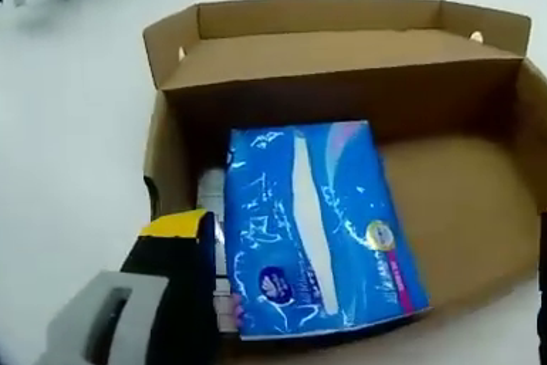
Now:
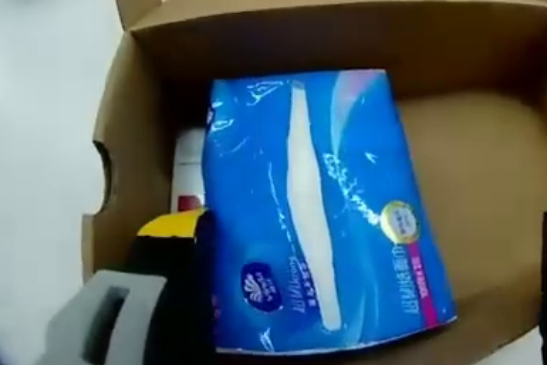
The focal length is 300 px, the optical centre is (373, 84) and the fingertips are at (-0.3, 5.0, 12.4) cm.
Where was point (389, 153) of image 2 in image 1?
[372, 185]
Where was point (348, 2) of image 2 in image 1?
[338, 70]
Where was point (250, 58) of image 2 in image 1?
[259, 112]
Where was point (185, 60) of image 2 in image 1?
[206, 113]
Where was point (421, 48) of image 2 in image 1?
[397, 101]
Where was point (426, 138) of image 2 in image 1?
[404, 173]
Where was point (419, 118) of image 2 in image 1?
[398, 157]
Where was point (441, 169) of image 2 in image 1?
[417, 197]
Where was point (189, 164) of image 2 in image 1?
[211, 196]
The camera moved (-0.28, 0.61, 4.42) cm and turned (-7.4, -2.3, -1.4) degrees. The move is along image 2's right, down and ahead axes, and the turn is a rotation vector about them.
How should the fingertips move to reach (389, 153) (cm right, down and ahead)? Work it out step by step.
Same point in image 1: (372, 185)
Lens distortion: small
Corrected for the turn = (372, 185) rotated by (7.4, 2.3, 1.4) degrees = (382, 144)
Shift in y = 144 - 153 = -9 px, too small to triangulate
Estimated depth ≈ 13.5 cm
Right of the camera = (x - centre x) * depth / focal length = (389 - 373) * 13.5 / 300 = 0.7 cm
Down from the camera = (y - centre y) * depth / focal length = (153 - 84) * 13.5 / 300 = 3.1 cm
From the fingertips = (right, down, depth) - fingertips = (0.7, 3.1, 13.5) - (-0.3, 5.0, 12.4) = (1.0, -1.9, 1.1) cm
Between the fingers? no
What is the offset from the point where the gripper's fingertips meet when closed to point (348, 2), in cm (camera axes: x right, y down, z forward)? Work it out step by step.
Same point in image 1: (338, 70)
Lens distortion: too large to triangulate
Estimated depth ≈ 14.9 cm
Right of the camera = (x - centre x) * depth / focal length = (348 - 373) * 14.9 / 300 = -1.2 cm
Down from the camera = (y - centre y) * depth / focal length = (2 - 84) * 14.9 / 300 = -4.1 cm
From the fingertips = (right, down, depth) - fingertips = (-1.2, -4.1, 14.9) - (-0.3, 5.0, 12.4) = (-0.9, -9.1, 2.5) cm
Between the fingers? no
